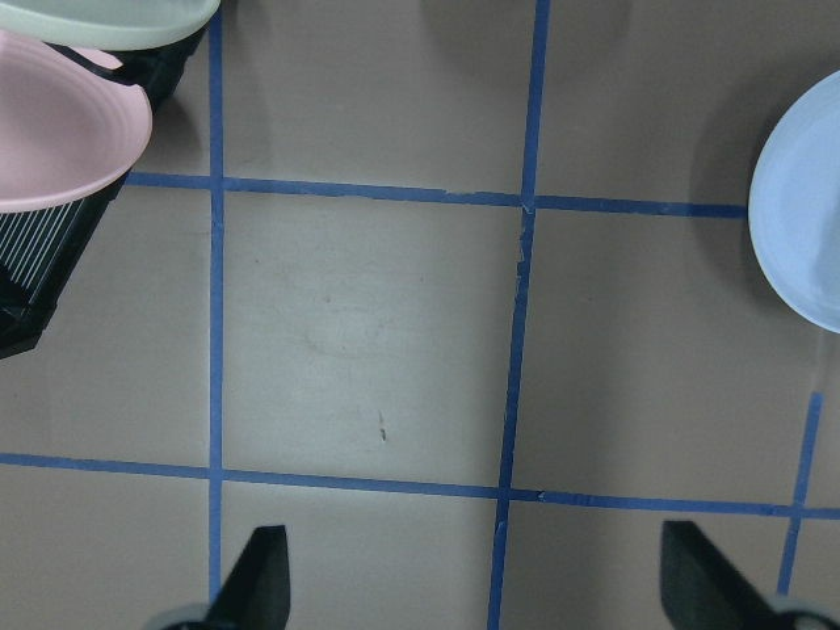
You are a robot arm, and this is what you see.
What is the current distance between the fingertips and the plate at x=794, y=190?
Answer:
42.8cm.
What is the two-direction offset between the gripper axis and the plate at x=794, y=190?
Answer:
Right 26.5cm, then up 11.8cm.
